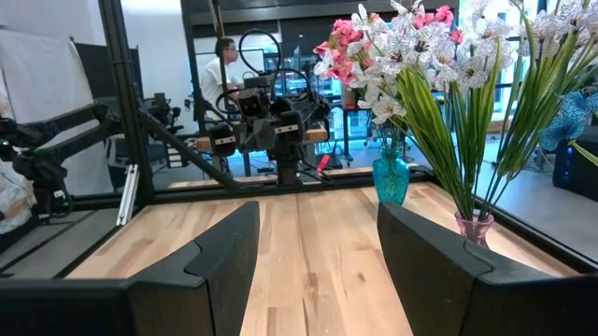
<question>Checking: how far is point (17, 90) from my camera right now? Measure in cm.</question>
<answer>262.5 cm</answer>
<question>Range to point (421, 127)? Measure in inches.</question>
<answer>11.7 in</answer>
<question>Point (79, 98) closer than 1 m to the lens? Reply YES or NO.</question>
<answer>NO</answer>
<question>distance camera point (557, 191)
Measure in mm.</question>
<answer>2803 mm</answer>
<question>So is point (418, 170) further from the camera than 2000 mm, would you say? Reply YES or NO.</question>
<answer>NO</answer>
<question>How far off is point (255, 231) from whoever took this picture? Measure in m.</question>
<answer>0.094 m</answer>
